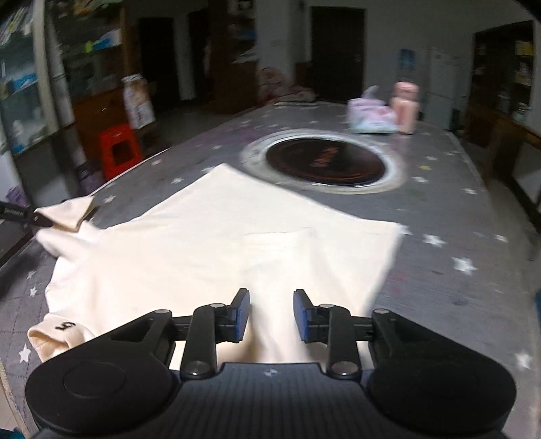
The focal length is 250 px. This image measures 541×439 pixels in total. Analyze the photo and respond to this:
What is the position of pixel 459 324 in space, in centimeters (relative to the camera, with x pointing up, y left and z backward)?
(-8.2, -17.2, -17.1)

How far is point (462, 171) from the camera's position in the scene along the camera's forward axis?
1.397 feet

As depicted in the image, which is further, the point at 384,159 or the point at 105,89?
the point at 105,89

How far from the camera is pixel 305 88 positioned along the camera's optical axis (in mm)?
3358

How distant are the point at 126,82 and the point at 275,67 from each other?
8.790 ft

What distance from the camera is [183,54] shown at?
3.567 meters

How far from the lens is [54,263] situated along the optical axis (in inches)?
9.45

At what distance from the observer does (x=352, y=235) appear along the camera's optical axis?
0.253m

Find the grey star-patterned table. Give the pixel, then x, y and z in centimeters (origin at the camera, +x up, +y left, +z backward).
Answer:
[456,236], at (-0.4, -24.2, -26.2)

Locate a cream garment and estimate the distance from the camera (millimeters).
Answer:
(236, 243), 255 millimeters

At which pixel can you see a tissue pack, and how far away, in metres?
(372,116), 0.542 metres

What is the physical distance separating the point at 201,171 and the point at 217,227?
0.177m

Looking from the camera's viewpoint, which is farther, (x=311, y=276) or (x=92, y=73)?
(x=92, y=73)

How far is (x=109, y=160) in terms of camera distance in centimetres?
156.5

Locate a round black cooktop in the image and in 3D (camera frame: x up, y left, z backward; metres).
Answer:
(326, 162), at (0.129, -0.102, -0.434)

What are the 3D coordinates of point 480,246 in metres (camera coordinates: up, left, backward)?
(-0.017, -0.279, -0.246)

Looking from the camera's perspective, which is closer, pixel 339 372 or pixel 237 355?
pixel 339 372

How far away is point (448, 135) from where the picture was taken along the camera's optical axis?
25.89 inches

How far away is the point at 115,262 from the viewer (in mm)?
229

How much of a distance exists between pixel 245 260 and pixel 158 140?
2.278 m

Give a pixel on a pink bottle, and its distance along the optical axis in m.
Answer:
(407, 106), 0.546 m

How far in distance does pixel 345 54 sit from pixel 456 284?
15.777 feet
